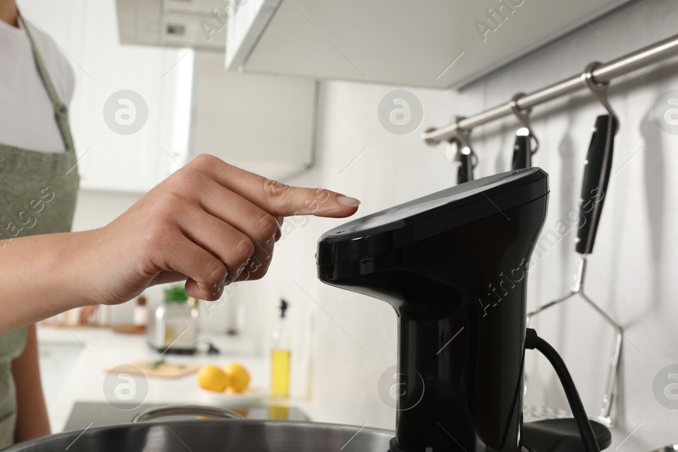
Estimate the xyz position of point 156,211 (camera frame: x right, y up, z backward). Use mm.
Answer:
(-86, 7, -325)

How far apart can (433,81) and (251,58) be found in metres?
0.25

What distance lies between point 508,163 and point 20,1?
306 cm

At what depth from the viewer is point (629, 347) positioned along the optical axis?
0.63 metres

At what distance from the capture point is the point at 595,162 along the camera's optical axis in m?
0.62

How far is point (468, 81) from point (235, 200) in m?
0.69

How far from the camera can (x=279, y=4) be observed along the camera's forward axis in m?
0.70

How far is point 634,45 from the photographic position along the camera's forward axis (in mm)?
644

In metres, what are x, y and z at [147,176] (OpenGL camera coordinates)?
(-0.92, 0.24, -3.32)

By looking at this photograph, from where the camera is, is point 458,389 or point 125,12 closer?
point 458,389

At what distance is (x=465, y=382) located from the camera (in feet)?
1.13

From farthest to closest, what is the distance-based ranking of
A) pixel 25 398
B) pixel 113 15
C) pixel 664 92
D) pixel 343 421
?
pixel 113 15, pixel 343 421, pixel 25 398, pixel 664 92

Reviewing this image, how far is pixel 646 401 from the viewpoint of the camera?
60 cm

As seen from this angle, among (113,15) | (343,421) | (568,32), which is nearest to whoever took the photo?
(568,32)

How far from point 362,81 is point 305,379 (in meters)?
1.09

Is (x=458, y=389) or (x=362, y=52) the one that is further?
(x=362, y=52)

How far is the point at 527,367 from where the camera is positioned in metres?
0.81

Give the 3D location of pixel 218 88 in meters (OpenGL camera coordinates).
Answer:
(-0.33, 0.38, -1.91)

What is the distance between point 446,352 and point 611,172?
0.38 metres

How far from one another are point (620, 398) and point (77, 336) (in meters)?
2.67

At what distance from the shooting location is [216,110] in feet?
6.26

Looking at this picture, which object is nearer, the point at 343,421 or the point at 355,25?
the point at 355,25

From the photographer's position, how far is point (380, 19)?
0.72 m
